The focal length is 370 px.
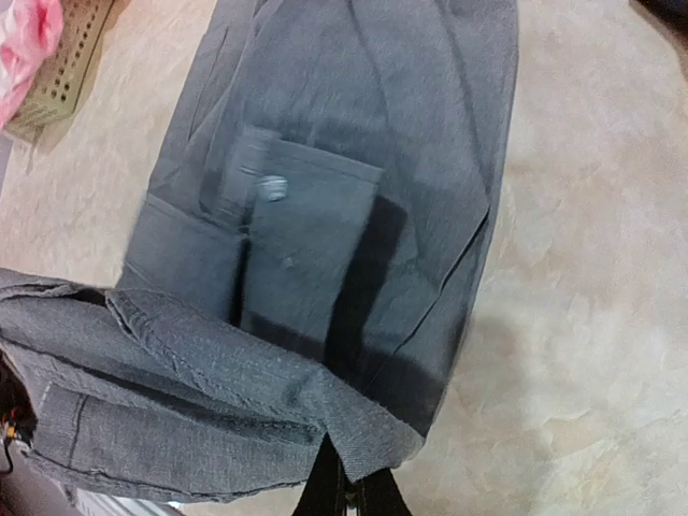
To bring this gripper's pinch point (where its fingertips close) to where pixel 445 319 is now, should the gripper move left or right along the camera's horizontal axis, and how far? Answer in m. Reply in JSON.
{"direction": "right", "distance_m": 0.055}

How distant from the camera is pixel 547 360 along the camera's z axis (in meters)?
0.188

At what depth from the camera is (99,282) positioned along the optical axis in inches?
11.81

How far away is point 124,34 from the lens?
12.82 inches

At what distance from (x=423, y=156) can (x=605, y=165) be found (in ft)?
0.387

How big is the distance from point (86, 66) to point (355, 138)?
395 millimetres

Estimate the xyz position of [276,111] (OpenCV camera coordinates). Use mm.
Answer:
(-47, -99, 233)

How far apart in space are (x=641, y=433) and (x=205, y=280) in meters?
0.304

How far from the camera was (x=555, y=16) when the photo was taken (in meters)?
0.193

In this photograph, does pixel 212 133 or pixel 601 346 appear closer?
pixel 601 346

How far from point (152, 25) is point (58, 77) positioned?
133 mm

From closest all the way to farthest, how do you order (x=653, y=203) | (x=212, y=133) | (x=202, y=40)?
(x=653, y=203), (x=212, y=133), (x=202, y=40)

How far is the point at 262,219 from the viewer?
0.219m

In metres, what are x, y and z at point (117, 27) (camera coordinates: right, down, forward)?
(-0.284, -0.286, 0.333)

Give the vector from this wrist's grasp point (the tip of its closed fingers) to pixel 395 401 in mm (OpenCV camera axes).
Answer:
(28, 33, 112)

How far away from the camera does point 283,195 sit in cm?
21.6

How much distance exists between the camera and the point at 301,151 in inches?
8.54

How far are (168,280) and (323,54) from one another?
0.193 metres

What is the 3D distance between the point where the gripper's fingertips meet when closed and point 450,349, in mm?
124

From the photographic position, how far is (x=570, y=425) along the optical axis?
17.9 cm

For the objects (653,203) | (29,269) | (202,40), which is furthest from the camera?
(29,269)

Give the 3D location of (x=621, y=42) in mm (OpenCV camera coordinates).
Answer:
(196, -152, 178)

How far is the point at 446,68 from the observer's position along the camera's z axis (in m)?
0.201

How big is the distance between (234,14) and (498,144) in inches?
9.93

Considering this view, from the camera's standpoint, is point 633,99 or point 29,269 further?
point 29,269

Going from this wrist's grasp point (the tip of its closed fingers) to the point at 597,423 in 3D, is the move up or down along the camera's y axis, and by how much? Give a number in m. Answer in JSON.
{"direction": "down", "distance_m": 0.050}

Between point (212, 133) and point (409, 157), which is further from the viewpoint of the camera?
point (212, 133)
